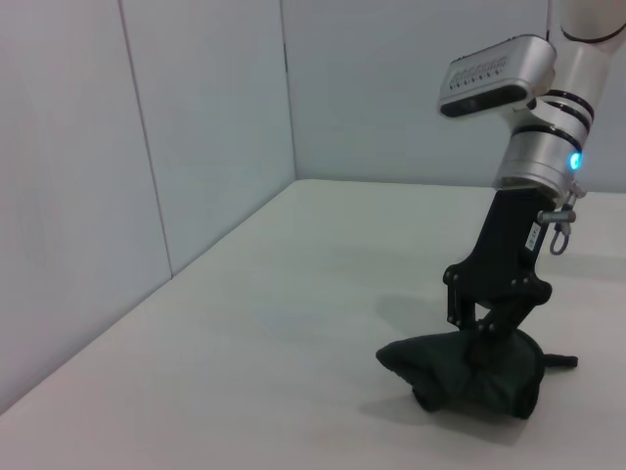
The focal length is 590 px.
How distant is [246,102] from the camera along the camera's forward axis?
842 mm

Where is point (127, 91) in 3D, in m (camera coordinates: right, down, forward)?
(-0.183, -0.149, 0.613)

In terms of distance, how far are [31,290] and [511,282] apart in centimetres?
40.2

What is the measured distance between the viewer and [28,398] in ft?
1.73

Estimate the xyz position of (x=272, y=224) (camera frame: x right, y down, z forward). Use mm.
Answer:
(-49, -19, 849)

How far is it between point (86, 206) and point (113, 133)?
80mm

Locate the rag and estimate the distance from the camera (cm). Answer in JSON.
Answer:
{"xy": [440, 365], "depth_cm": 44.2}

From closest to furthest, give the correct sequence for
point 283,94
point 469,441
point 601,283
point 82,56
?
point 469,441, point 82,56, point 601,283, point 283,94

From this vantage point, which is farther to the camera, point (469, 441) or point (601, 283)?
point (601, 283)

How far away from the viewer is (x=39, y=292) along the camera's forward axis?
54.0cm

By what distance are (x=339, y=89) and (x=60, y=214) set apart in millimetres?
518

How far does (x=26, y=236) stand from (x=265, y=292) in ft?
0.83

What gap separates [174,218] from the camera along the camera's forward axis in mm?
712

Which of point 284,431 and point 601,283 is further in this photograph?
point 601,283

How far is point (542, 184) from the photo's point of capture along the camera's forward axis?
1.405 ft

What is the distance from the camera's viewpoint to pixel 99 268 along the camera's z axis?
60.5 cm

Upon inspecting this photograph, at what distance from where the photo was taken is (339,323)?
1.966 ft

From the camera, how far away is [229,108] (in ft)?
2.62
